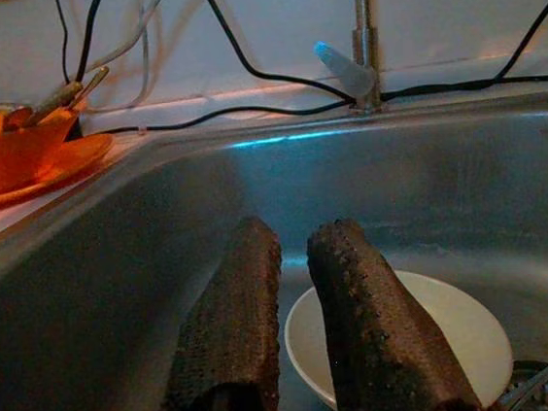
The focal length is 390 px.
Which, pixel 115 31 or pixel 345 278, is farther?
pixel 115 31

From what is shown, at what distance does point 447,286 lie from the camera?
345mm

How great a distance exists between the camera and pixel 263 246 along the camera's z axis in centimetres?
8.4

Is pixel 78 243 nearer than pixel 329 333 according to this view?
No

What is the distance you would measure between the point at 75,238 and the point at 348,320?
0.941ft

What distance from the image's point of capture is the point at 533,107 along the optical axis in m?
0.369

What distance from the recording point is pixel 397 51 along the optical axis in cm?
46.4

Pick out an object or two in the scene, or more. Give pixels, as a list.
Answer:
- bowl [446,333]

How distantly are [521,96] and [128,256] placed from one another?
419 millimetres

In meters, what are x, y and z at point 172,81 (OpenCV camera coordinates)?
(-0.140, -0.171, 0.529)

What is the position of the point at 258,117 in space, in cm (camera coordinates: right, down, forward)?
(-1.9, -11.5, 50.0)

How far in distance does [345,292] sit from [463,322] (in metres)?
0.298

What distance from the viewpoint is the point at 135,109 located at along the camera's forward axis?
1.776ft

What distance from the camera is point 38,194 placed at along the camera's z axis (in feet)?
1.165

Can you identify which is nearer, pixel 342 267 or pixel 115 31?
pixel 342 267

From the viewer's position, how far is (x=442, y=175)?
40.6 centimetres

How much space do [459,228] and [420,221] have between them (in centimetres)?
4.2

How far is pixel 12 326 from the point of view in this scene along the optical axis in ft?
0.757
